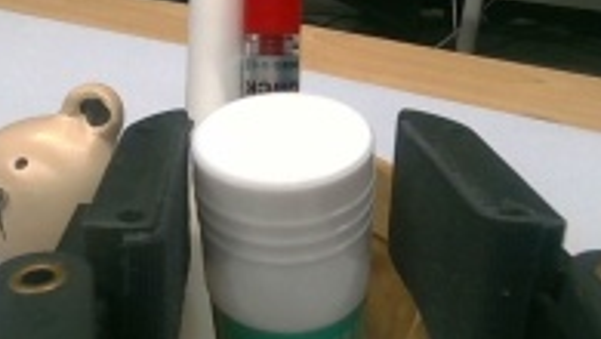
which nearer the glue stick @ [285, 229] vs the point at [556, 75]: the glue stick @ [285, 229]
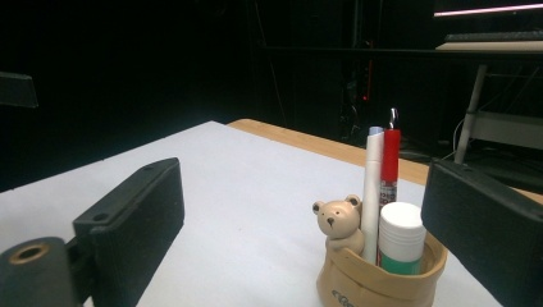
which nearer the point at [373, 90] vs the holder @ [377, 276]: the holder @ [377, 276]
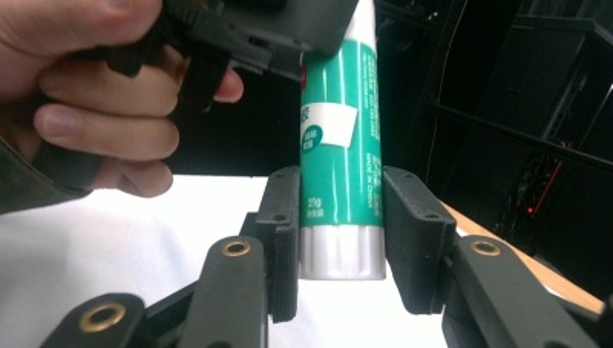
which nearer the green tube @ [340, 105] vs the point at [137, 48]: the green tube @ [340, 105]
